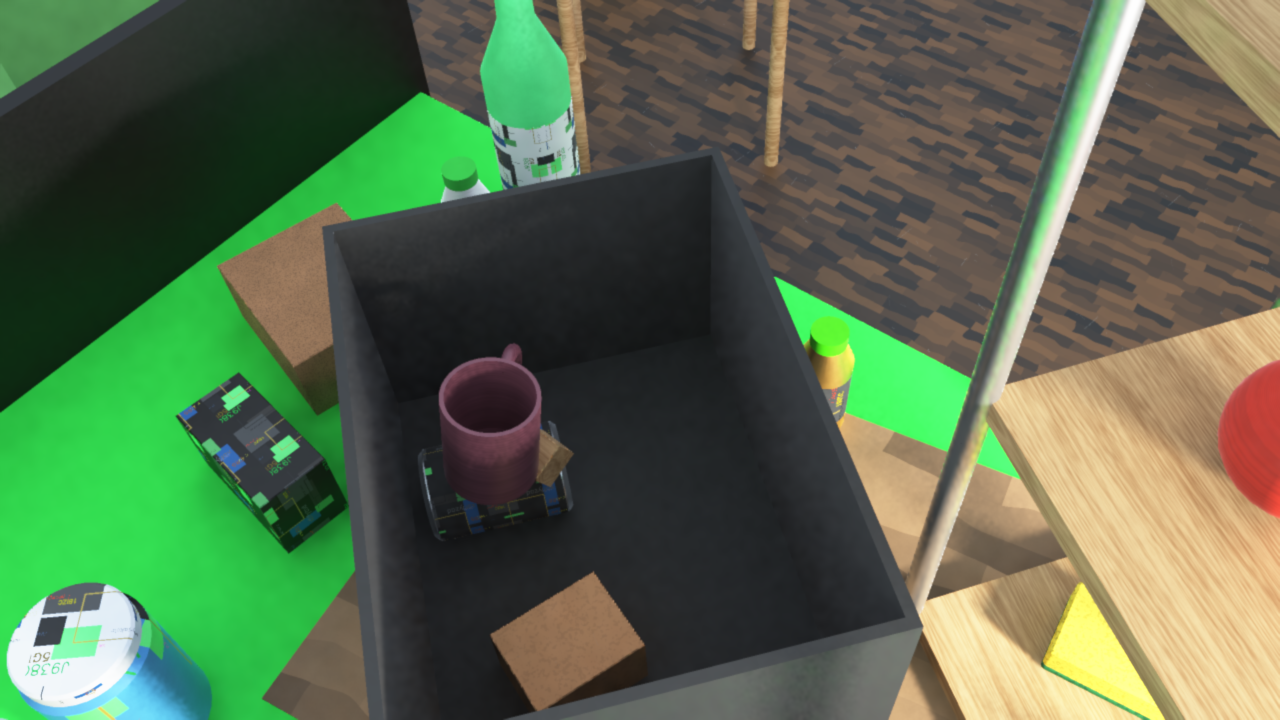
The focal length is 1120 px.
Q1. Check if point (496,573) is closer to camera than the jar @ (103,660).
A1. no

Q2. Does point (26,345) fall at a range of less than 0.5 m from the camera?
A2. no

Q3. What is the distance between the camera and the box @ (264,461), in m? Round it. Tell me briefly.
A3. The depth is 0.87 m.

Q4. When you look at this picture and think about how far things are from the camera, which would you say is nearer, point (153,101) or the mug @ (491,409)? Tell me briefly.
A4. It looks like the mug @ (491,409) is nearer.

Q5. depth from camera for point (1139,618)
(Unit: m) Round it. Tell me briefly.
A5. It's about 0.53 m away.

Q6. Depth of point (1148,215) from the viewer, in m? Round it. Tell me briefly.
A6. Its depth is about 2.14 m.

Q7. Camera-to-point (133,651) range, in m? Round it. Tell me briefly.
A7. That's 0.72 m.

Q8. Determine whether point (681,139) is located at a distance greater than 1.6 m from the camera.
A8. yes

